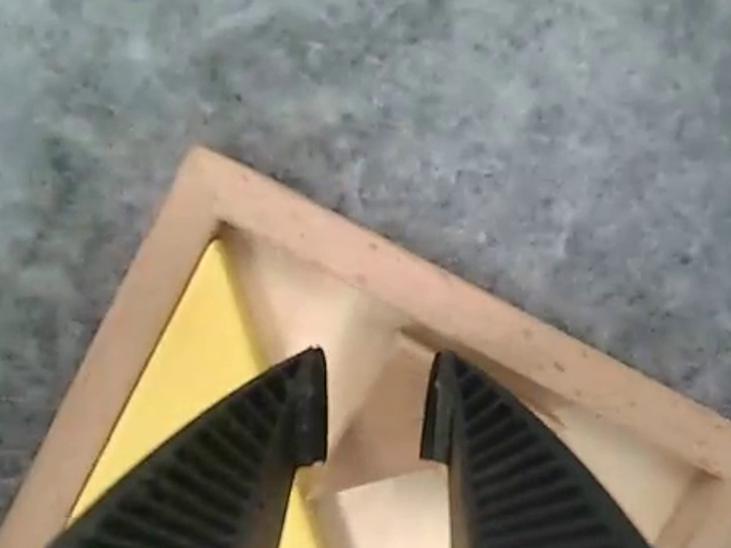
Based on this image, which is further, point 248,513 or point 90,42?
point 90,42

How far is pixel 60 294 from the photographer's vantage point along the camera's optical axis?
0.14 meters

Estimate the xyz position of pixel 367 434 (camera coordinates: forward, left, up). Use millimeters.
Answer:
(138, 0, -30)

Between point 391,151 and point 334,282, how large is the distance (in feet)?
0.09

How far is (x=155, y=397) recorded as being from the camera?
134 mm

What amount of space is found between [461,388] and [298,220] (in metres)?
0.04

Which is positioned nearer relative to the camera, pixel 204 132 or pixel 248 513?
pixel 248 513

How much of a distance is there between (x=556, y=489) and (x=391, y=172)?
6.5 centimetres

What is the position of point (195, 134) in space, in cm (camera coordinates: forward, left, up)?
(13.3, 3.1, 2.6)

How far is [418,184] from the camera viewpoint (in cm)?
13.6

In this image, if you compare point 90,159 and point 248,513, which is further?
point 90,159

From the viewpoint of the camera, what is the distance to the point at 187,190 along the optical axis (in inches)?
5.07

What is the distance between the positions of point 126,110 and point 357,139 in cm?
4.3

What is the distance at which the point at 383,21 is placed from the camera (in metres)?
0.13

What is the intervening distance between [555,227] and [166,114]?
0.247ft

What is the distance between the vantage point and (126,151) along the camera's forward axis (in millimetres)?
133

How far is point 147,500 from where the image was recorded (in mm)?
90

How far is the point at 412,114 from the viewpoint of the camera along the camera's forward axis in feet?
0.44

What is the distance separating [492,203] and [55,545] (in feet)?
0.30

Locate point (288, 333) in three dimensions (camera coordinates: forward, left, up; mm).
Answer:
(139, 15, -11)

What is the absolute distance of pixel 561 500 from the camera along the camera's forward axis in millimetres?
92
